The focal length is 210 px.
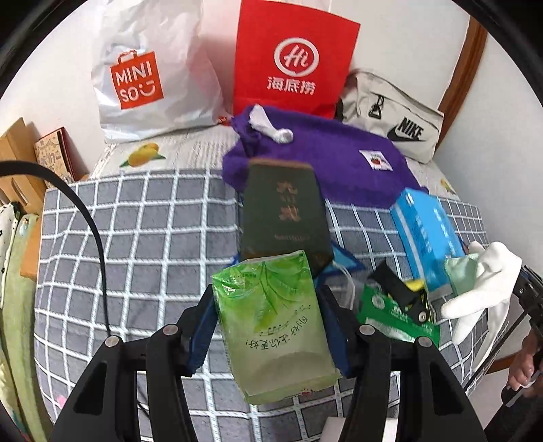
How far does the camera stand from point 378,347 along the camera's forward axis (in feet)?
0.206

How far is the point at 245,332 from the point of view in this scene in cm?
9.1

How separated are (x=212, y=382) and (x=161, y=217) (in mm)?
191

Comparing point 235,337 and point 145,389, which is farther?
point 145,389

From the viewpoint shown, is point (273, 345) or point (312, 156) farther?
point (312, 156)

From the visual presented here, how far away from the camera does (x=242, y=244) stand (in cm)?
17.1

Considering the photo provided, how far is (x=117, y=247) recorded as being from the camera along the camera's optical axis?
0.662 feet

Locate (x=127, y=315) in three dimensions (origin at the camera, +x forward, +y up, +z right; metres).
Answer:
(0.165, -0.079, -0.142)

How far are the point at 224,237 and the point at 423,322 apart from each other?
24.9 cm

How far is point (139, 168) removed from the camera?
276mm

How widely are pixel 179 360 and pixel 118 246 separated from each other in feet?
0.669

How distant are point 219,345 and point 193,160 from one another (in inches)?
10.47

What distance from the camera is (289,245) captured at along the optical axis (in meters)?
0.167

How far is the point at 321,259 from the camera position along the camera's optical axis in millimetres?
176

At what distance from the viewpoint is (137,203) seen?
23.0 centimetres

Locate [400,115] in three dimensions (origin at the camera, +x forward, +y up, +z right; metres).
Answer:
(0.359, 0.287, 0.316)

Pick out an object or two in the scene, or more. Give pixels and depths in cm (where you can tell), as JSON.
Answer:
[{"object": "dark green tin", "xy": [285, 211], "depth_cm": 18.5}, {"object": "purple towel", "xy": [333, 156], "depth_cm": 35.0}, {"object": "green soft tissue pack", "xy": [275, 316], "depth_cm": 9.5}, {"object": "glove", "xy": [485, 282]}, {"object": "black strap", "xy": [397, 289], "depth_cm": 18.9}, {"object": "grey checked bedspread", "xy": [143, 231], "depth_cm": 21.7}]
